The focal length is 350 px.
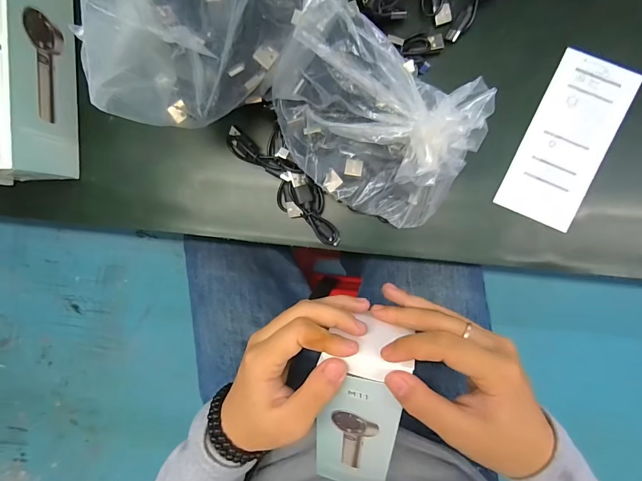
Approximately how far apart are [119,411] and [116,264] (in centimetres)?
46.8

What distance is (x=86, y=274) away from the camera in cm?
108.3

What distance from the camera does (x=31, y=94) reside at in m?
0.240

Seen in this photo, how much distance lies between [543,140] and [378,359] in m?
0.195

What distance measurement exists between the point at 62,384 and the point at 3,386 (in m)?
0.238

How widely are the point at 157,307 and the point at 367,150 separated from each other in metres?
1.064

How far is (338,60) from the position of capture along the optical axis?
0.607 feet

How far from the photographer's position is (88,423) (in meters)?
1.091

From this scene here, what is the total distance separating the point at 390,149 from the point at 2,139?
10.45 inches

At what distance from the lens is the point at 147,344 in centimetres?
110.8

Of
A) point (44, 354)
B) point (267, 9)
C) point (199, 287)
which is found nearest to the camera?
point (267, 9)

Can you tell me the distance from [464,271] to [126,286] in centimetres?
104.0

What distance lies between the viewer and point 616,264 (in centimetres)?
25.6

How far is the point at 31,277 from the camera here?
3.521 feet

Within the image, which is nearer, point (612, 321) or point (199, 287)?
point (199, 287)

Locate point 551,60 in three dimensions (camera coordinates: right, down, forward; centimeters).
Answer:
(16.5, -13.0, 25.1)

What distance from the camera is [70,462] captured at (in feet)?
3.555

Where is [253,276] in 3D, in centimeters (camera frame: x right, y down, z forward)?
(-9.8, 5.0, 49.9)

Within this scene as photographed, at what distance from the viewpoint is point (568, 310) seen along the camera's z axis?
1.840 m

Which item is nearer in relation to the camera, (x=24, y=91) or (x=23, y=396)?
(x=24, y=91)

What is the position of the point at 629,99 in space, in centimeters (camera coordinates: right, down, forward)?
(21.6, -9.9, 24.7)

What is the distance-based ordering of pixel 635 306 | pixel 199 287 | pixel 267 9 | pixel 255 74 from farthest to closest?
pixel 635 306
pixel 199 287
pixel 255 74
pixel 267 9

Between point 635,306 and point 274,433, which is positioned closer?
point 274,433
